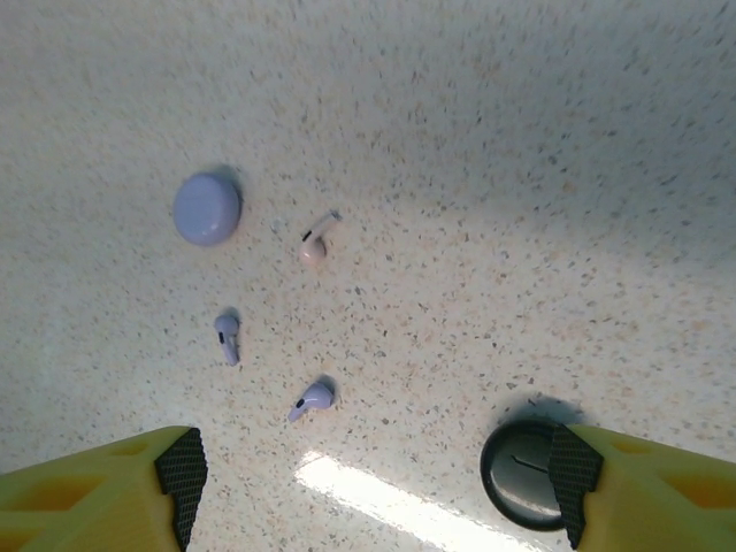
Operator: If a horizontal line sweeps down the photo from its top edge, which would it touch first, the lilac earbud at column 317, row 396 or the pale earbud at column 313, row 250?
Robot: the pale earbud
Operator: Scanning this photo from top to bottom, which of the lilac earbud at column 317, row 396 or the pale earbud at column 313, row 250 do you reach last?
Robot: the lilac earbud
